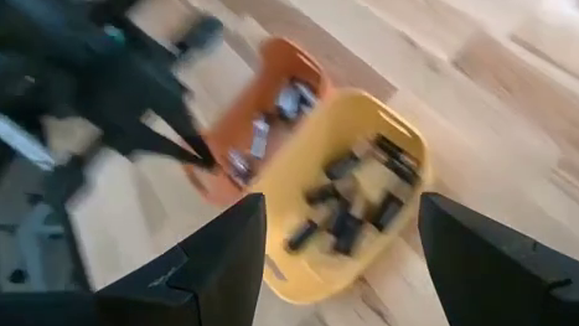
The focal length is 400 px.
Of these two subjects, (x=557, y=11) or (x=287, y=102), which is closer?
(x=557, y=11)

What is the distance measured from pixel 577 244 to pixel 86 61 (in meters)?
0.349

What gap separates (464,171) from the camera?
0.309m

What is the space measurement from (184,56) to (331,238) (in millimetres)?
192

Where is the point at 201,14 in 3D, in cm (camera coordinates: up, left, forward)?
(20.4, 12.0, 54.6)

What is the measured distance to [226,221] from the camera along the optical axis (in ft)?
0.290

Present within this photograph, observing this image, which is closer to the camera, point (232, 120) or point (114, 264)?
point (232, 120)

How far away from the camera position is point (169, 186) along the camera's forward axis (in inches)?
18.90

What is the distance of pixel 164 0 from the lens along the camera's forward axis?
60.3cm

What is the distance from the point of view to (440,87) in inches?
13.28

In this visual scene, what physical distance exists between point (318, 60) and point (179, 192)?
21.6 centimetres

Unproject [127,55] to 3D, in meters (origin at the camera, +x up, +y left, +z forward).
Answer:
(0.072, 0.107, 0.267)

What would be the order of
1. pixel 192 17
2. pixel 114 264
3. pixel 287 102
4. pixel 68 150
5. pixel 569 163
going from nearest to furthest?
pixel 569 163 → pixel 287 102 → pixel 114 264 → pixel 192 17 → pixel 68 150

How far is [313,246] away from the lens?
352 mm

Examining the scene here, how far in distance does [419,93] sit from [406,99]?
13mm

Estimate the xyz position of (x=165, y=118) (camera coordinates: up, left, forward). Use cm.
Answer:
(3.5, 9.5, 31.3)

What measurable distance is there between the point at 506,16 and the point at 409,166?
0.503ft

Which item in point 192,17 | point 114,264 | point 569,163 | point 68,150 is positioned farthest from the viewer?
point 68,150

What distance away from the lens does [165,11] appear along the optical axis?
1.941 feet

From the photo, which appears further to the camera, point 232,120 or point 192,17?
point 192,17

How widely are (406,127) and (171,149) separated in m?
0.183

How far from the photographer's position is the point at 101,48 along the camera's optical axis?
10.87 inches

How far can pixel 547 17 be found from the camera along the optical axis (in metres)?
0.305
